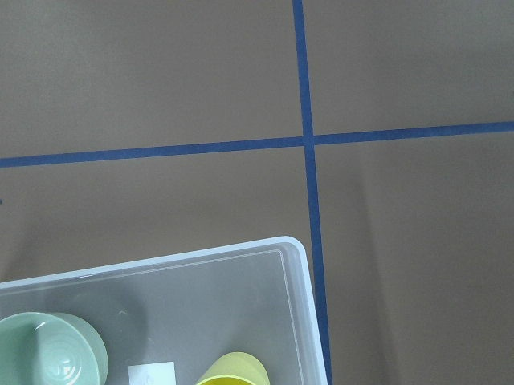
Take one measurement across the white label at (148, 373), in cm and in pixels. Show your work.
Real size ~ 4.4 cm
Endpoints: (128, 373), (174, 373)
Size in pixels = 174 - 128 = 46 px
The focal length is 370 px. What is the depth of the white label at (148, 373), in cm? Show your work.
Distance = focal length * real size / size in pixels = 370 * 4.4 / 46 = 35.4 cm
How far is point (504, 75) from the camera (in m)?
0.364
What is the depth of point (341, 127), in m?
0.367
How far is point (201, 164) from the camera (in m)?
0.370
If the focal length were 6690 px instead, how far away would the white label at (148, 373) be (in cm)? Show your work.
Distance = focal length * real size / size in pixels = 6690 * 4.4 / 46 = 639.9 cm
